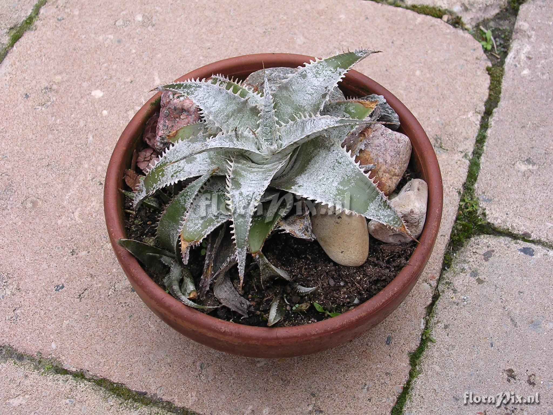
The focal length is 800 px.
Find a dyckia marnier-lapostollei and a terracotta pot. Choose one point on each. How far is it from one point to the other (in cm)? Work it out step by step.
Dyckia marnier-lapostollei: pixel (258, 167), depth ≈ 54.8 cm
Terracotta pot: pixel (297, 333), depth ≈ 56.2 cm
Offset across the image ≈ 11.8 cm
Depth offset = 56.2 − 54.8 = 1.4 cm
Distance = √(offset across the image² + depth offset²) = √(11.8² + 1.4²) = 11.9 cm
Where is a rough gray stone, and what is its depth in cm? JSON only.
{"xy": [407, 212], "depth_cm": 59.1}
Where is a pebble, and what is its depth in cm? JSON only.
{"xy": [385, 156], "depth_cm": 61.2}
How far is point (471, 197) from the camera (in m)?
0.73
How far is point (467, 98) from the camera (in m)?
0.78
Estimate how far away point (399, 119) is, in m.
0.64
